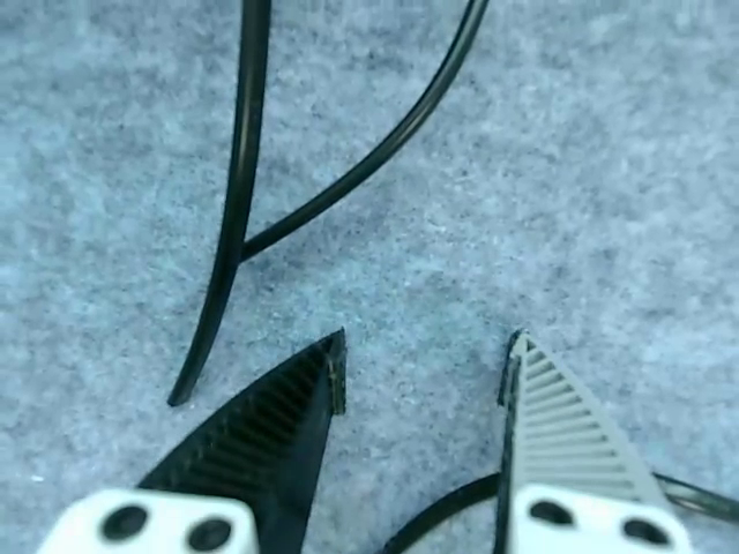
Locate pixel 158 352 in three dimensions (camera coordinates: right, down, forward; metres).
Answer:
(-0.049, 0.017, 0.122)

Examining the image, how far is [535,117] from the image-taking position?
0.103 meters

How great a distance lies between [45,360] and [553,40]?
131 millimetres

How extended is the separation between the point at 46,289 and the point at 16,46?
5.1cm

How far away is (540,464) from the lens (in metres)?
0.084

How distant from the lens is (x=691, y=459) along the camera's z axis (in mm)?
123

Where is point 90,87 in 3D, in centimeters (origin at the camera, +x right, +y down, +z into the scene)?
(-5.6, -3.8, 10.6)

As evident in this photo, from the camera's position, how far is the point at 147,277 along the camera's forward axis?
0.116 m

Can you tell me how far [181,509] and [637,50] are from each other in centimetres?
11.1

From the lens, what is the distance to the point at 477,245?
0.363 ft

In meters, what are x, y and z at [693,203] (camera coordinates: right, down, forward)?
(0.066, -0.015, 0.107)

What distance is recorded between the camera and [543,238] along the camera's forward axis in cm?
11.0

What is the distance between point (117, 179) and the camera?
110 mm

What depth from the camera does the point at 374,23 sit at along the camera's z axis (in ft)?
0.328

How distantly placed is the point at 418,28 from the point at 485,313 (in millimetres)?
60

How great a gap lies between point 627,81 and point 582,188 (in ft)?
0.070

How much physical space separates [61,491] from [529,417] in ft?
0.390

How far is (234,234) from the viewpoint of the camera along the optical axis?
10.7 cm
